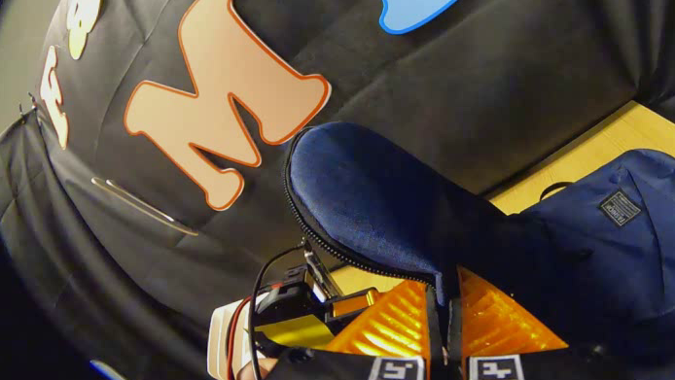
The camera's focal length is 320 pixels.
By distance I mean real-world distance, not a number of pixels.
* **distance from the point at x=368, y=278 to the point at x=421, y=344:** 0.574 m
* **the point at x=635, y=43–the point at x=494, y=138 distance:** 0.291 m
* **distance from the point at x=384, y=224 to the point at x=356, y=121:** 0.333 m
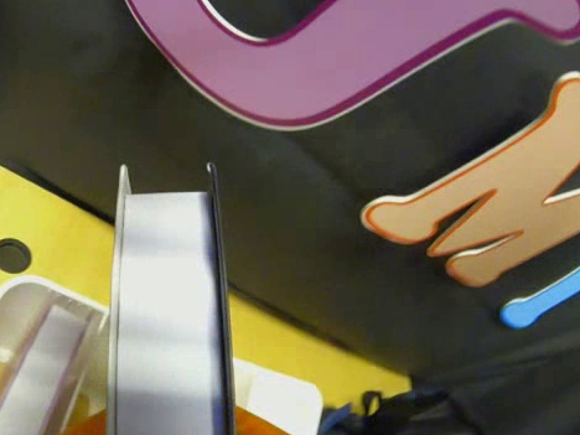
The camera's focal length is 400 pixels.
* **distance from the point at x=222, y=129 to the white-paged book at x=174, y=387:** 0.307 m
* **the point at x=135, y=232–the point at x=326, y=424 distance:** 0.583 m
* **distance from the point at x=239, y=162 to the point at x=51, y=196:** 0.272 m
